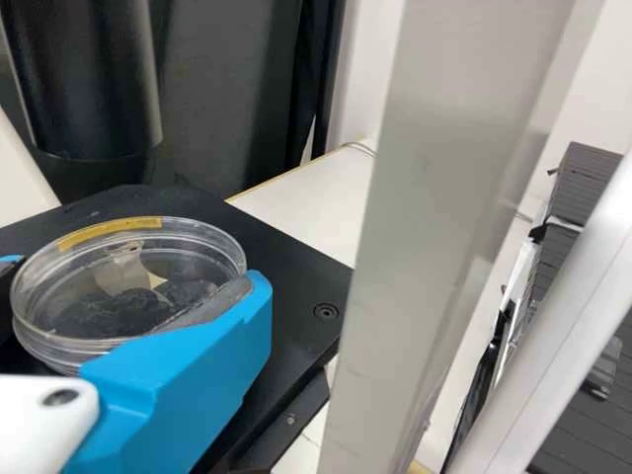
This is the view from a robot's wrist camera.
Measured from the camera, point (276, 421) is 15.3 centimetres away.
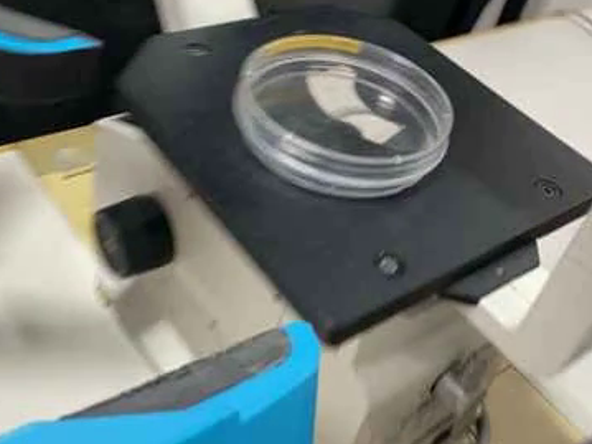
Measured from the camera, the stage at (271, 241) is 25.1 centimetres away.
